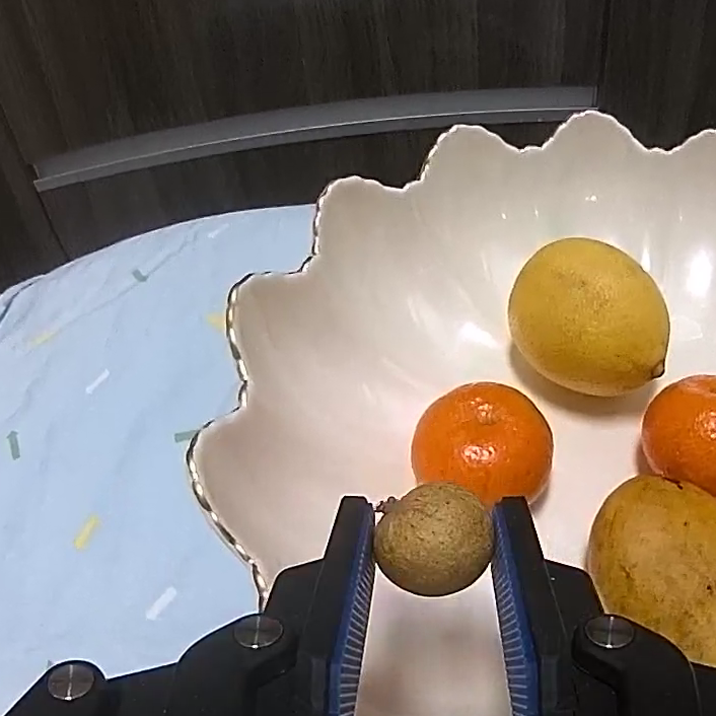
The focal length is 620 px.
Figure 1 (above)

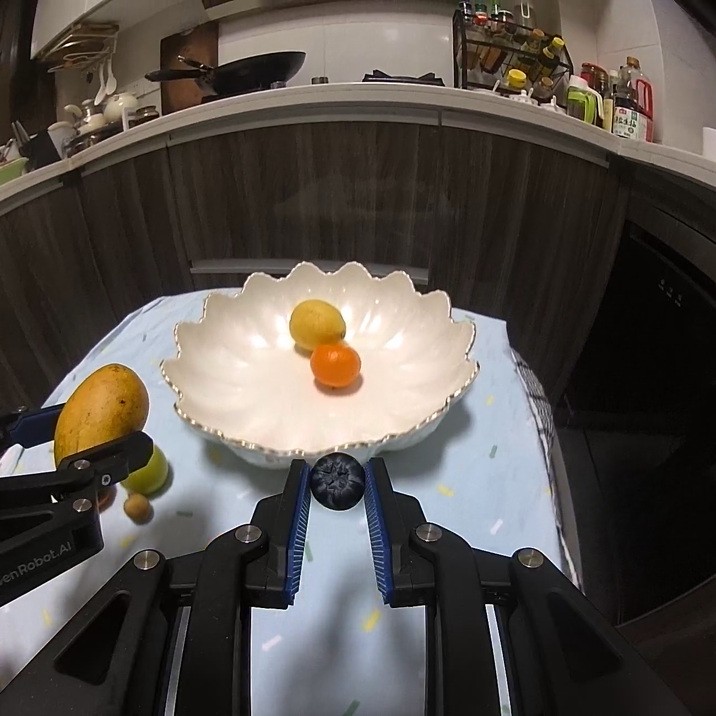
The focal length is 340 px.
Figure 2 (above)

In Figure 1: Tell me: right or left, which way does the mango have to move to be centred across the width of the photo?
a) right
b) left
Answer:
b) left
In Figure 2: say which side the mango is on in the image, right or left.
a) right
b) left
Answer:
b) left
